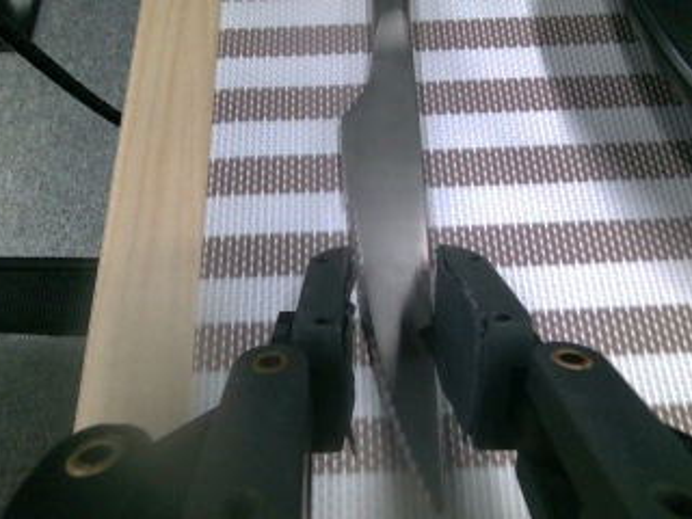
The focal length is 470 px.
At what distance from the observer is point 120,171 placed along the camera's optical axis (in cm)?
12.9

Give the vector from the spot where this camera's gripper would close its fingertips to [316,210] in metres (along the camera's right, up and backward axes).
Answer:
(-0.018, 0.019, -0.010)

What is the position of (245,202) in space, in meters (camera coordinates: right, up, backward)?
(-0.026, 0.015, -0.124)

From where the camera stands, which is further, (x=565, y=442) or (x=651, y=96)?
(x=651, y=96)

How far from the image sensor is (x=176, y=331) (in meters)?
0.113

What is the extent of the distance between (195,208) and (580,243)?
99mm

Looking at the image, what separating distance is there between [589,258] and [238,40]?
117 millimetres

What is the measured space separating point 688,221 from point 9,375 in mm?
248

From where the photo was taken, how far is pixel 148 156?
130 millimetres

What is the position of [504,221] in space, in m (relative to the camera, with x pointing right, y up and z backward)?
(0.041, 0.010, -0.120)

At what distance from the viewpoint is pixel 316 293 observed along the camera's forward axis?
80 mm

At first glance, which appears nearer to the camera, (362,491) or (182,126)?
(362,491)

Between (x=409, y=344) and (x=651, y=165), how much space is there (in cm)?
8.7

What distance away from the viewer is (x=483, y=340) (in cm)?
7.0

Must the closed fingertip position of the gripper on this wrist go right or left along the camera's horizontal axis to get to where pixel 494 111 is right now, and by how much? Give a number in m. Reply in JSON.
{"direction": "right", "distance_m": 0.031}

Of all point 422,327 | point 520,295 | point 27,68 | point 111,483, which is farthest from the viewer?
point 27,68

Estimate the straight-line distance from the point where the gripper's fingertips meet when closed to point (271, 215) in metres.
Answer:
0.036

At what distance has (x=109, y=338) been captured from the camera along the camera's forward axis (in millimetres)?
113

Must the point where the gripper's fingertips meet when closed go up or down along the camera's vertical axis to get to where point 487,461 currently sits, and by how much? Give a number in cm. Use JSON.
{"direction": "down", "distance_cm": 3.5}

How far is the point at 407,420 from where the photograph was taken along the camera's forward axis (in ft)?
0.290

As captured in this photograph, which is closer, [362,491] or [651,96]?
[362,491]

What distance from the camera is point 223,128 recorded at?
0.131 m

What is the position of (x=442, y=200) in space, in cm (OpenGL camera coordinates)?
(2.5, 1.5, -12.1)

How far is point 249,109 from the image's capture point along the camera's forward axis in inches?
5.24

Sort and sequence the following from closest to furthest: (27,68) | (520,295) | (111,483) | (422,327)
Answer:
(111,483), (422,327), (520,295), (27,68)

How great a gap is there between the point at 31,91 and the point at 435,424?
1129 mm

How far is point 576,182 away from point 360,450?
0.087 metres
